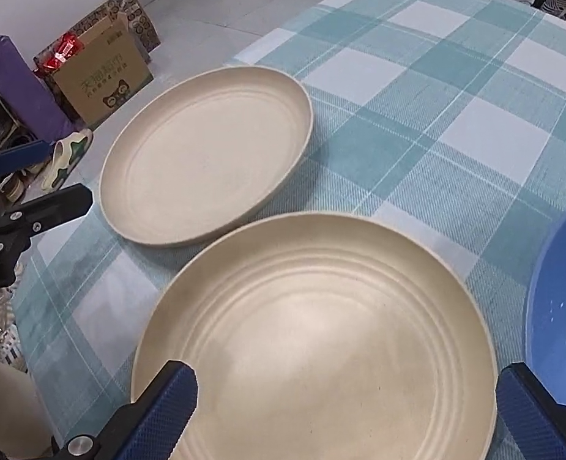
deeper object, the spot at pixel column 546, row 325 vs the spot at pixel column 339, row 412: The spot at pixel column 339, row 412
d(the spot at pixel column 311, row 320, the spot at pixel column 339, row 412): 5.7cm
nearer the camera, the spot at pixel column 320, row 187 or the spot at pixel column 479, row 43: The spot at pixel column 320, row 187
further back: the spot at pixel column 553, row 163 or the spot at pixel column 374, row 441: The spot at pixel column 553, row 163
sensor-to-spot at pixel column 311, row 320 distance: 21.8cm
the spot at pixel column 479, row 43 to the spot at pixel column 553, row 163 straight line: 17.9cm
